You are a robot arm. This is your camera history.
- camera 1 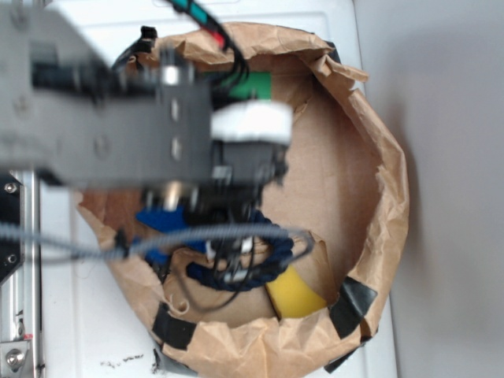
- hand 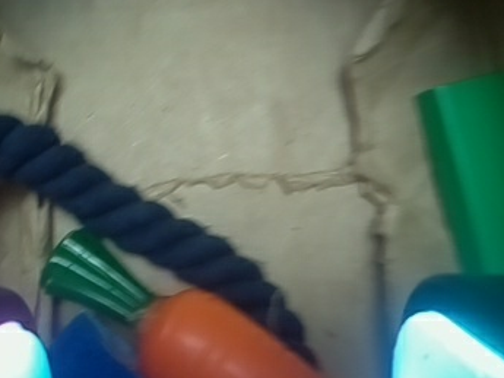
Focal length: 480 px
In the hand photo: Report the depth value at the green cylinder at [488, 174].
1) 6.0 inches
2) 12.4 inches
1
